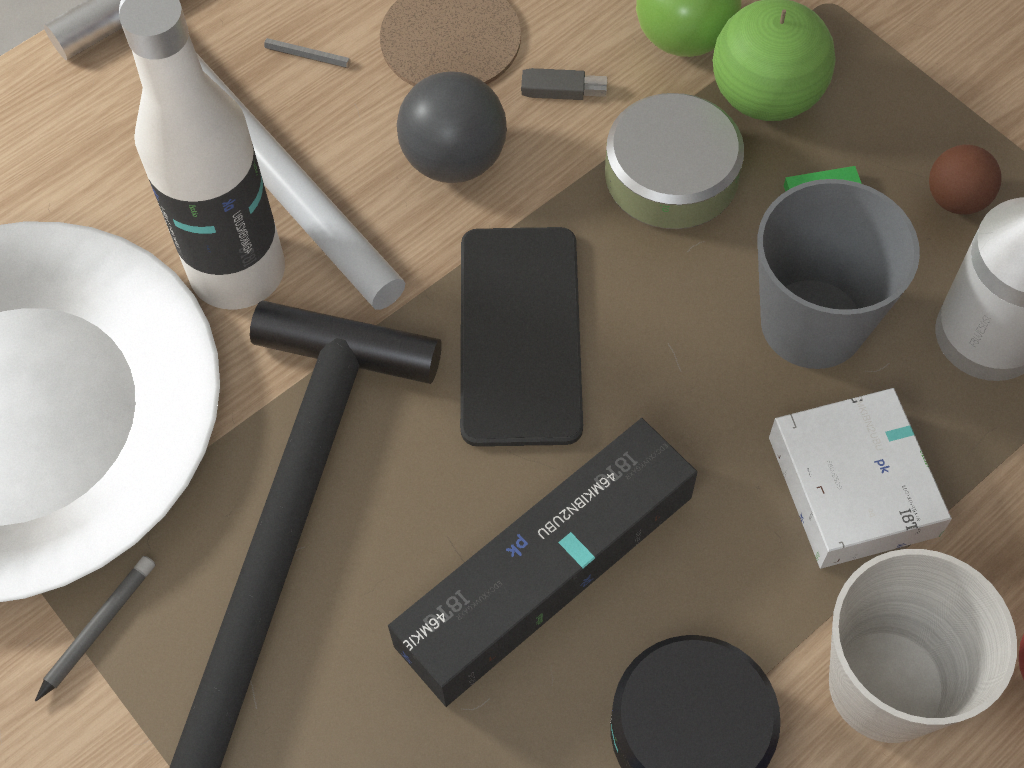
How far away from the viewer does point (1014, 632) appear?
28.08 inches

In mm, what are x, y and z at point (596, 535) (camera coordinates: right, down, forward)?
(45, 81, 790)

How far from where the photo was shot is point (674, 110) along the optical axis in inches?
36.43

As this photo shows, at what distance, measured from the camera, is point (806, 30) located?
0.91 meters

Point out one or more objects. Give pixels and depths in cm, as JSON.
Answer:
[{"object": "plug", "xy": [561, 84], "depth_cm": 96.7}, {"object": "coaster", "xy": [450, 38], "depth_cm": 99.7}]

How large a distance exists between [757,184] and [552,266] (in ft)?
0.48

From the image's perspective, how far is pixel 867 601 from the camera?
0.76 m

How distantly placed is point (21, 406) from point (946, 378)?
54.4cm

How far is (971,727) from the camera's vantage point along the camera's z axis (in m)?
0.78

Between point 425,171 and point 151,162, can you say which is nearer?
point 151,162

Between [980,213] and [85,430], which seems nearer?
[85,430]

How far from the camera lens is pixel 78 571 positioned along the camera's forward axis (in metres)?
0.81

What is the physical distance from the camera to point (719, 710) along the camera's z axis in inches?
29.49

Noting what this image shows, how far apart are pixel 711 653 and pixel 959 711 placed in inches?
4.89

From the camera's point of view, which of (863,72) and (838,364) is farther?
(863,72)

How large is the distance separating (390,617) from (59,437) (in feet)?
0.74

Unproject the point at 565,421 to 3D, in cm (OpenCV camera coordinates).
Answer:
(3.1, 2.2, 85.6)

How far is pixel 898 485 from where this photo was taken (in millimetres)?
813
